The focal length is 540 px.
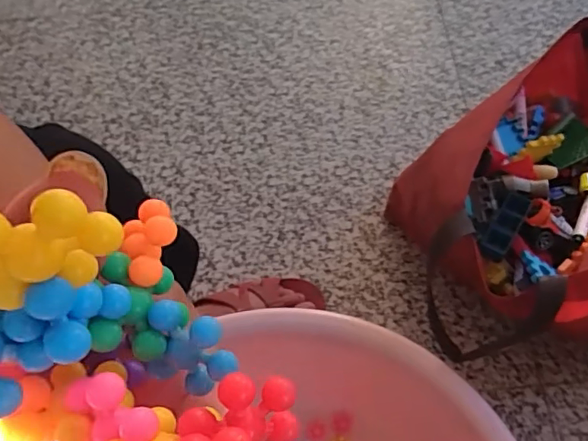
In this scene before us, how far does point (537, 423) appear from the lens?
61.4cm

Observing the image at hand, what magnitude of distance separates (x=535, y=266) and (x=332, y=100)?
1.774 feet

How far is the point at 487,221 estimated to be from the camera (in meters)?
0.513

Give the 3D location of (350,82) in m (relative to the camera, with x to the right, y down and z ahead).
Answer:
(0.101, -0.242, 0.948)

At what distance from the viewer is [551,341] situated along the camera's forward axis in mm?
667

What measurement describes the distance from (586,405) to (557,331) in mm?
98

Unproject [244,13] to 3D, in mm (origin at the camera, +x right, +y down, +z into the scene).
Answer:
(-92, -404, 1083)

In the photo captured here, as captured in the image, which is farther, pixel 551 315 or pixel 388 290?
pixel 388 290

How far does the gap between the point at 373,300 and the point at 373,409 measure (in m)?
0.152

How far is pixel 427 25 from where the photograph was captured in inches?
39.29

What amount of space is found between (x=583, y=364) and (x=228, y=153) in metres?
0.619

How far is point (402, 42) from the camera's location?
0.980 meters

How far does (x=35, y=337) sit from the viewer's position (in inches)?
4.29

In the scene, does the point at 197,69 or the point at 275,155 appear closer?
the point at 275,155

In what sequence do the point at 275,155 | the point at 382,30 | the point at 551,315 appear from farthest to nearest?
the point at 382,30
the point at 275,155
the point at 551,315

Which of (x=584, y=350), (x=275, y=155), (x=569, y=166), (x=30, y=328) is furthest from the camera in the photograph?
(x=275, y=155)

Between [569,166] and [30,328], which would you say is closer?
[30,328]

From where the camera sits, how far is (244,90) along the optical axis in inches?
38.14

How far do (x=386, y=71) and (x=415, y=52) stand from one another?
0.234ft

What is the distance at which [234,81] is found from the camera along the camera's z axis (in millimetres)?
983

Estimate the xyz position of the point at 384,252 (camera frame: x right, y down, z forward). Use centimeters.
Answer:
(13.2, 4.7, 76.4)

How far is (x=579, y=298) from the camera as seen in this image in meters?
0.446

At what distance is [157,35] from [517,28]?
0.683m
